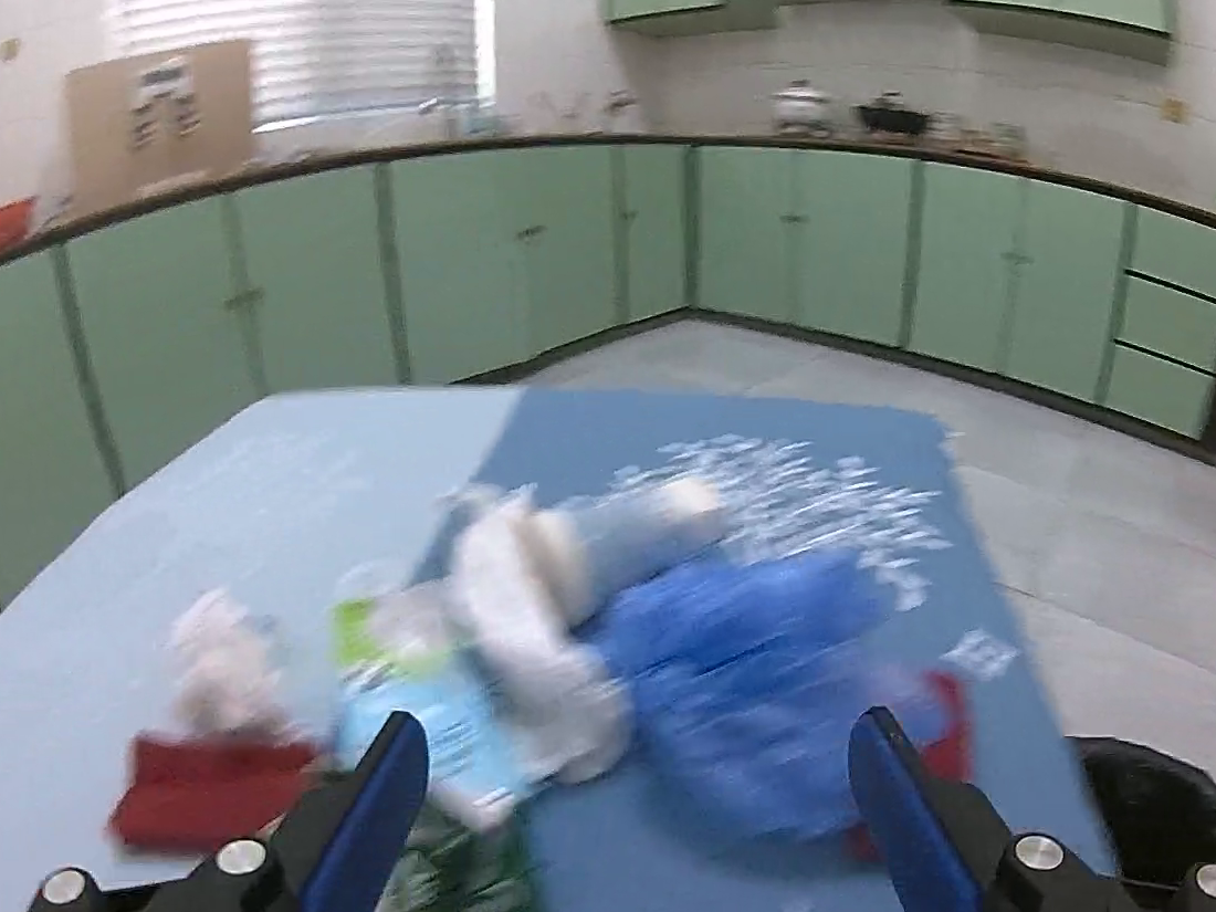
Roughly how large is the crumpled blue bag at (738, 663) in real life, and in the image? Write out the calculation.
Actual size ≈ 8.5 cm
Opposite edges: (735, 563), (746, 842)
Size in the image = sqrt((746 - 735)^2 + (842 - 563)^2) = 279 px
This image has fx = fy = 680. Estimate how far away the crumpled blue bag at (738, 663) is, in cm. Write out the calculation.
Distance = focal length * actual size / size in the image = 680 * 8.5 / 279 = 20.7 cm
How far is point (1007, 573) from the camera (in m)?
1.159
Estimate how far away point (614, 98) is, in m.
2.557
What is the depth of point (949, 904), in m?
0.067
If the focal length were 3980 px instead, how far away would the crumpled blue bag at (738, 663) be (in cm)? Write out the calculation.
Distance = focal length * actual size / size in the image = 3980 * 8.5 / 279 = 121.3 cm
